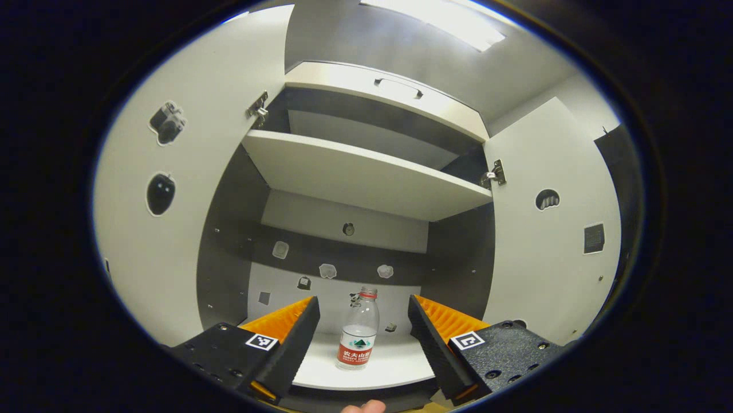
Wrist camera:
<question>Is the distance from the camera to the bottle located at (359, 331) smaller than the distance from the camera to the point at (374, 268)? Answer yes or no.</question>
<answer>yes</answer>
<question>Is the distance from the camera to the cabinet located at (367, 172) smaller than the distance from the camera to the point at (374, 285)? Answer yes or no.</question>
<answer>yes</answer>
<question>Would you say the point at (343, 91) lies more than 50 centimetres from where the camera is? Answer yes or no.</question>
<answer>no</answer>
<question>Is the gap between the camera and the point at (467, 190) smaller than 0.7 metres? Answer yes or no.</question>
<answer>yes</answer>
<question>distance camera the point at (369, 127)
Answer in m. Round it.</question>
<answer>0.37 metres</answer>
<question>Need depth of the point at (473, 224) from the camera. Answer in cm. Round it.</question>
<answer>36 centimetres</answer>
